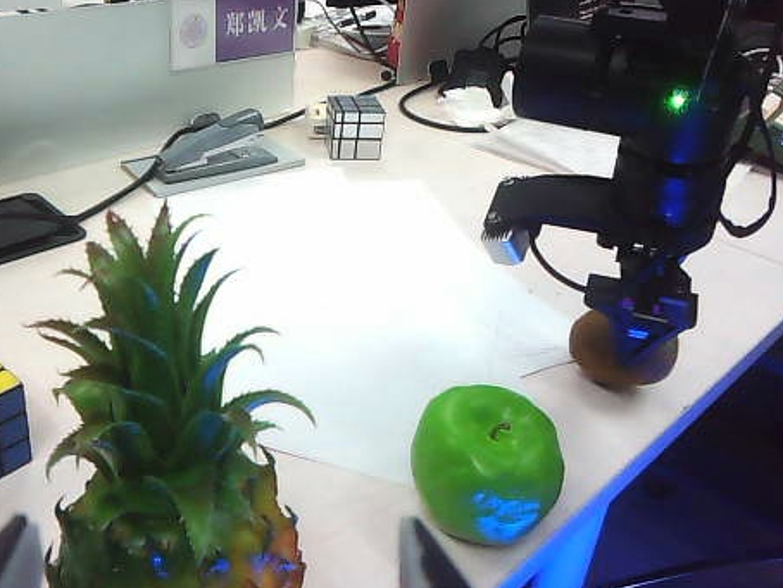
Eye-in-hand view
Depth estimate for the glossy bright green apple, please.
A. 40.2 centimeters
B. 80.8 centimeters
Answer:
A. 40.2 centimeters
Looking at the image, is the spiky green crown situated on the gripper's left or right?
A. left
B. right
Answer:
A. left
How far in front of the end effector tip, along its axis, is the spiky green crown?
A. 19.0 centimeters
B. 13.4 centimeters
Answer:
B. 13.4 centimeters
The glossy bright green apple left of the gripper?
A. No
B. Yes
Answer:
A. No
